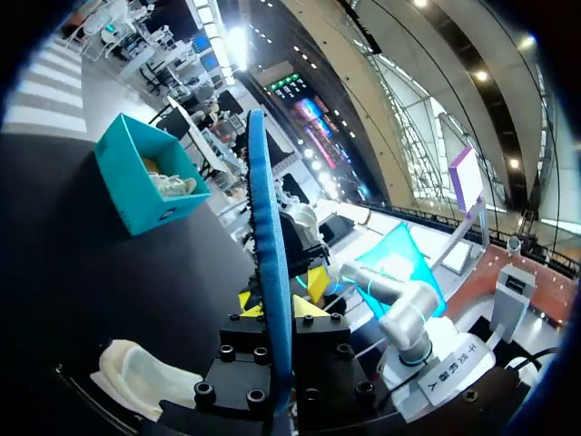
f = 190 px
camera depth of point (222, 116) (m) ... 5.622
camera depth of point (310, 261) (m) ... 0.282
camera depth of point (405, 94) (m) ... 3.835
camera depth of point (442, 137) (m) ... 3.644
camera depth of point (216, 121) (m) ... 5.587
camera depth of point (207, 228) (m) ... 0.817
